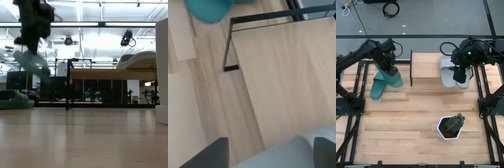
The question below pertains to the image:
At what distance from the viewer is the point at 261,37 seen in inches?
16.56

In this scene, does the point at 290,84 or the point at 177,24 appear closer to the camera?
the point at 290,84

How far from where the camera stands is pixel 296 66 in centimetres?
41.2

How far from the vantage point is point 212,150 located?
0.09 meters

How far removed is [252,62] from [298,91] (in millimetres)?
86

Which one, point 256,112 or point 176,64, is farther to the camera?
point 176,64

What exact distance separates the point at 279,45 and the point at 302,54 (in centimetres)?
4.1

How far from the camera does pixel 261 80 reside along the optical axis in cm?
39.0

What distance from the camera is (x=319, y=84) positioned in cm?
40.4

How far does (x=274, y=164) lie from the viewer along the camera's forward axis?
1.030ft

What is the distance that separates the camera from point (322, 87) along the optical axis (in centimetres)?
40.2

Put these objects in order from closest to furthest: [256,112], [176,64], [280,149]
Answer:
[280,149] → [256,112] → [176,64]

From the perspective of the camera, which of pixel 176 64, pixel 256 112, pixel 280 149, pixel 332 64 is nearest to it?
pixel 280 149

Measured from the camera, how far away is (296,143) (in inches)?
12.74

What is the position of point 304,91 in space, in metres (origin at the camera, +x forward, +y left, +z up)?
(0.395, -0.084, -0.013)

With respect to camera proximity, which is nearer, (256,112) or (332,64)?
(256,112)

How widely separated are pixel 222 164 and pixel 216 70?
0.47 m

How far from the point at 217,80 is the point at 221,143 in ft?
1.45

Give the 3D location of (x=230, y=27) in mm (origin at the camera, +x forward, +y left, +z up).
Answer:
(404, 34, 90)

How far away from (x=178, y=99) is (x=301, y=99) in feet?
0.83

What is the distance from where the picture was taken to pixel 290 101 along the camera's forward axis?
0.38 meters

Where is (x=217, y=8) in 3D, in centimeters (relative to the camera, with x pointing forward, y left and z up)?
(58.0, 7.9, 17.0)

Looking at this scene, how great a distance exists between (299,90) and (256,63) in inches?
3.16
